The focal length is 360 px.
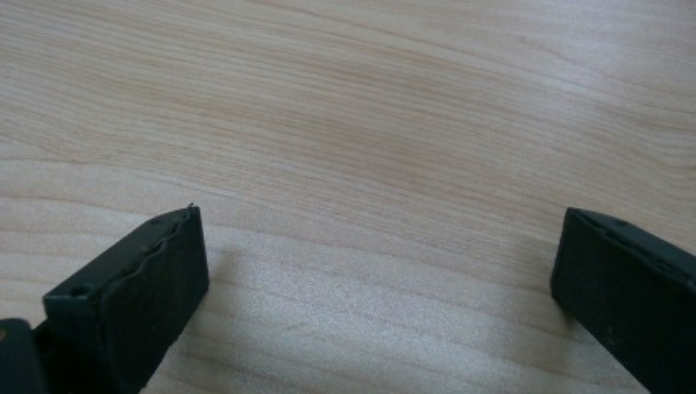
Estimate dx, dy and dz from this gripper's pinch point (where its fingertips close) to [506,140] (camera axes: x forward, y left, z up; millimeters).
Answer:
(6, -44, 25)

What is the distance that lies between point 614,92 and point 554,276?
0.079 meters

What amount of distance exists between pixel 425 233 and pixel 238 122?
7.2 centimetres

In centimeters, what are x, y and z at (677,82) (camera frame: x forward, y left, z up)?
(13.0, -12.1, 4.2)

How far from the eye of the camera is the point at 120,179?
11.1cm

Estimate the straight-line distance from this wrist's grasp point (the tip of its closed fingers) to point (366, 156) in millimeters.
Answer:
20

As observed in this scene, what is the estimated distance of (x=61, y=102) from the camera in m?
0.125

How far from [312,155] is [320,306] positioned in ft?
0.156

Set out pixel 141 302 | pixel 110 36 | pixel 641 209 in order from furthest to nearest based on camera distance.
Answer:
pixel 110 36, pixel 641 209, pixel 141 302

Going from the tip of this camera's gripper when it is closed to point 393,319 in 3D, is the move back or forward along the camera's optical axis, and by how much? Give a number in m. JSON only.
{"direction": "back", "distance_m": 0.019}

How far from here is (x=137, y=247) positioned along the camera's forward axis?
0.064 m

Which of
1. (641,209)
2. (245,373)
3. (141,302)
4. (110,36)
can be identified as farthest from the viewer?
(110,36)

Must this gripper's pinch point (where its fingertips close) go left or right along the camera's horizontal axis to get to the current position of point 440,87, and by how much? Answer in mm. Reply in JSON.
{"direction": "right", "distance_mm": 25}

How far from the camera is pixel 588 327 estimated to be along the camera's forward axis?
2.95 inches

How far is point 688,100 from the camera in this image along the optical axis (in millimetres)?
127

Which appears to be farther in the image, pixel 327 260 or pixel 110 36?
pixel 110 36

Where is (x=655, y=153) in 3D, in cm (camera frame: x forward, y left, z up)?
(11.7, -10.2, 1.4)

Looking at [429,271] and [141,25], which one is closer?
[429,271]

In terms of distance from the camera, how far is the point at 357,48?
0.137 metres

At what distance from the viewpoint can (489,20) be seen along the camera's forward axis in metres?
0.145

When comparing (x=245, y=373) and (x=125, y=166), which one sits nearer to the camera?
(x=245, y=373)

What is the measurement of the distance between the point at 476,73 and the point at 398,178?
0.055 meters

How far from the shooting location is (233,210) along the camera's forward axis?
0.106m

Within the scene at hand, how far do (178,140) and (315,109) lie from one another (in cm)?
4.7

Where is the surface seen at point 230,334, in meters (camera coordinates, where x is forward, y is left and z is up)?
(0.091, 0.030, -0.035)

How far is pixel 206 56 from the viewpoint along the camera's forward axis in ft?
0.443

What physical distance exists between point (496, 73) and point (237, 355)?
127mm
